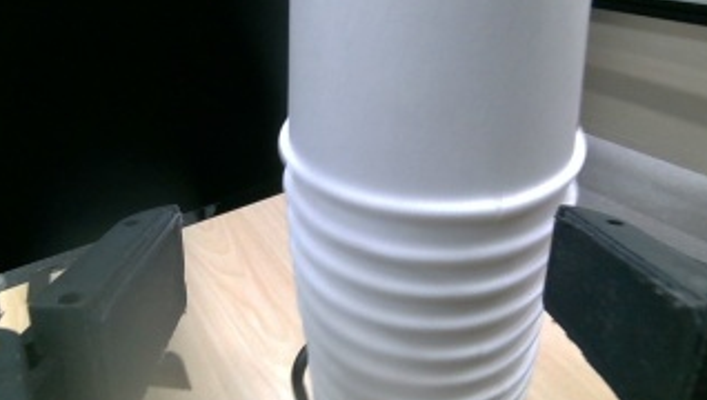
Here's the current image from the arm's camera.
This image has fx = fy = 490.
Q1. Say the depth of pixel (70, 294).
A1. 0.065 m

Q2. Say the depth of pixel (605, 50).
A2. 1.476 m

Q3. Say the depth of pixel (332, 327).
A3. 0.152 m

Q4. Say the depth of pixel (236, 247).
A4. 0.504 m

Q5. Say the depth of pixel (21, 136).
A5. 0.728 m

Q6. Say the depth of pixel (625, 10).
A6. 1.022 m

Q7. Range to pixel (501, 325)?
A7. 0.146 m

Q8. distance pixel (501, 325) and pixel (625, 10)
A8. 1.101 m

